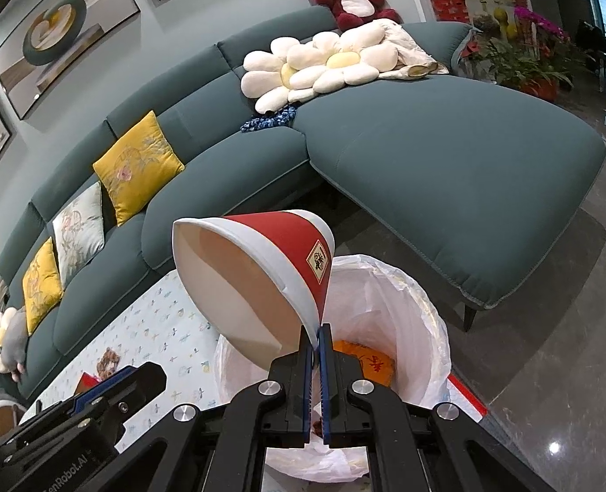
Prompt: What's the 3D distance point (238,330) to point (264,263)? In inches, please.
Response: ~2.2 in

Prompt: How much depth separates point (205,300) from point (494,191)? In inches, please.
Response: ~11.1 in

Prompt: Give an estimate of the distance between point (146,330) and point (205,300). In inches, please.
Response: ~16.5 in

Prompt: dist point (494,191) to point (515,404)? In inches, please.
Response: ~20.2 in

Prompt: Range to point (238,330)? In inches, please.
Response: ~5.3 in

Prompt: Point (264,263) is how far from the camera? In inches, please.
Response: ~3.8 in

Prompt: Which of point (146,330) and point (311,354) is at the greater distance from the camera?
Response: point (146,330)

